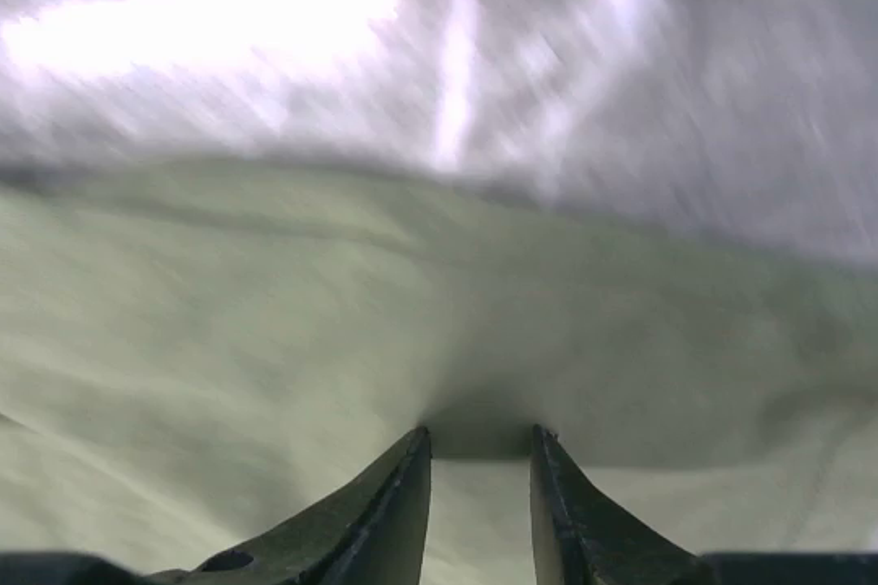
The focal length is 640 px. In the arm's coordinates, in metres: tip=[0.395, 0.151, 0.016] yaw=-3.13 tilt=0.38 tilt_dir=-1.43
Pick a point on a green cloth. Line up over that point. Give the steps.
Green cloth: pixel (204, 340)
Going straight down, the gripper lands at: (478, 440)
Gap right in the image: about -0.058 m
Gap up in the image: about 0.028 m
Image right, in the arm's axes = (cos(yaw), sin(yaw)) = (cos(-3.13), sin(-3.13)) = (-1.000, -0.012)
Image up, in the arm's axes = (-sin(yaw), cos(yaw)) = (0.012, -1.000)
Move = gap right * image right + gap up * image up = -0.058 * (-1.000, -0.012) + 0.028 * (0.012, -1.000) = (0.058, -0.027) m
Target = tip + move = (0.395, 0.151) + (0.058, -0.027) = (0.453, 0.124) m
Length of the move = sqrt(0.058^2 + (-0.027)^2) = 0.064 m
Already lined up (within 0.02 m)? 0.064 >= 0.02, so no
